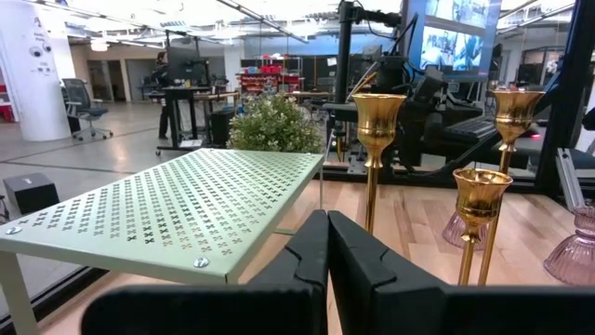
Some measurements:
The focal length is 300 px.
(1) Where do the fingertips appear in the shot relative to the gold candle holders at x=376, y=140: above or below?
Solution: below
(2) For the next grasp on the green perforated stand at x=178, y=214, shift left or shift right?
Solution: left
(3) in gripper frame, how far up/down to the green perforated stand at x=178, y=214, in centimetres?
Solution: 7.5 cm down
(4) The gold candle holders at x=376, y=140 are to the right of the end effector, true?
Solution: yes
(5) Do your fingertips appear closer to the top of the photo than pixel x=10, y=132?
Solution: no
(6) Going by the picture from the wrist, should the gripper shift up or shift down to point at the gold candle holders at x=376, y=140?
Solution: up
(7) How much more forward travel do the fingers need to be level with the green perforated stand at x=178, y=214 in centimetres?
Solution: about 14.6 cm
